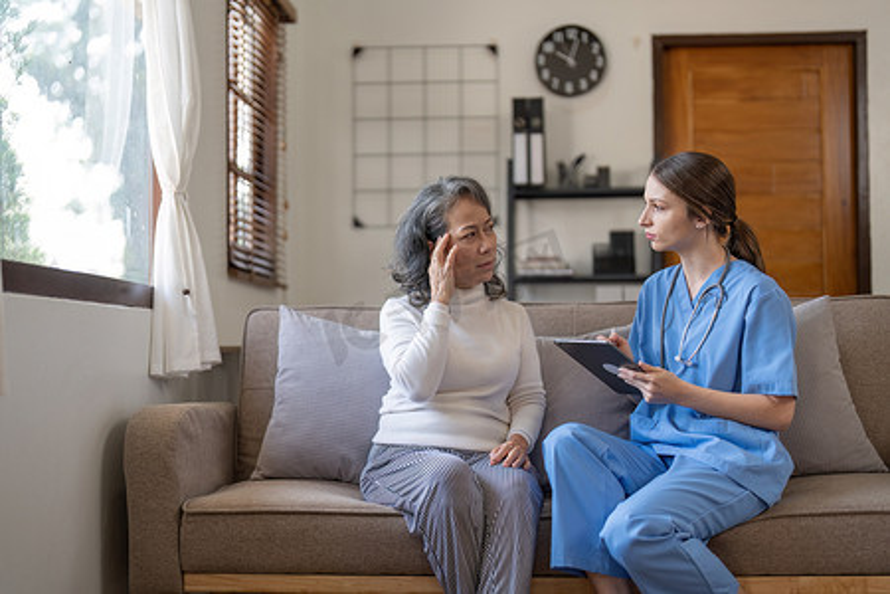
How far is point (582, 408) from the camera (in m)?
2.326
